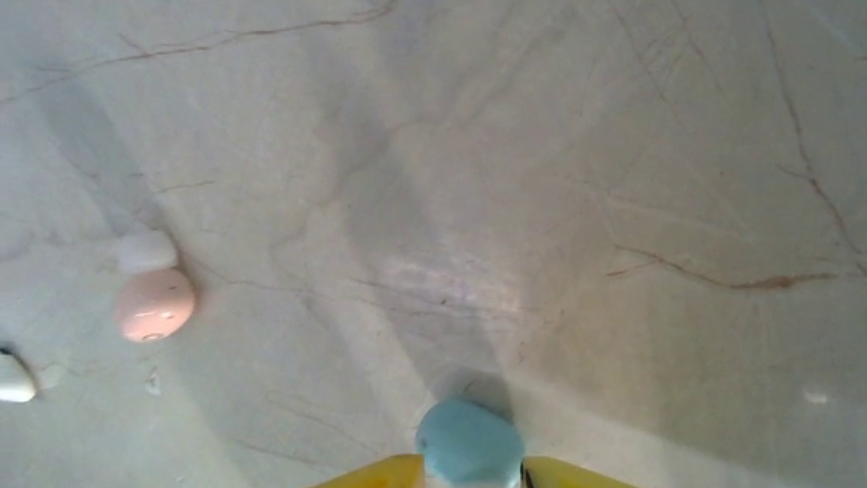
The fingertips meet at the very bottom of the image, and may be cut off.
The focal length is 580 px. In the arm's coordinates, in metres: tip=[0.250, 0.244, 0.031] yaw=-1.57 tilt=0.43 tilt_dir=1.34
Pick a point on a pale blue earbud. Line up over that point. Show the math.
Pale blue earbud: pixel (468, 443)
Going straight down, the gripper lands at: (518, 412)
Error right in the image: about -0.009 m
Error up in the image: about -0.006 m
Image right, in the arm's axes = (cos(yaw), sin(yaw)) = (cos(-1.57), sin(-1.57)) = (0.001, -1.000)
Image up, in the arm's axes = (-sin(yaw), cos(yaw)) = (1.000, 0.001)
Move = error right * image right + error up * image up = -0.009 * (0.001, -1.000) + (-0.006) * (1.000, 0.001) = (-0.006, 0.009) m
Target = tip + move = (0.250, 0.244) + (-0.006, 0.009) = (0.244, 0.253) m
Length of the move = sqrt((-0.006)^2 + 0.009^2) = 0.011 m
Lined up before the move (within 0.02 m)? 0.011 < 0.02, so yes
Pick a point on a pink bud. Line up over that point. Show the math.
Pink bud: pixel (153, 303)
Going straight down, the gripper lands at: (518, 412)
Error right in the image: about -0.084 m
Error up in the image: about 0.013 m
Image right, in the arm's axes = (cos(yaw), sin(yaw)) = (cos(-1.57), sin(-1.57)) = (0.001, -1.000)
Image up, in the arm's axes = (-sin(yaw), cos(yaw)) = (1.000, 0.001)
Move = error right * image right + error up * image up = -0.084 * (0.001, -1.000) + 0.013 * (1.000, 0.001) = (0.013, 0.084) m
Target = tip + move = (0.250, 0.244) + (0.013, 0.084) = (0.263, 0.328) m
Length of the move = sqrt(0.013^2 + 0.084^2) = 0.085 m
Lined up before the move (within 0.02 m)? 0.085 >= 0.02, so no
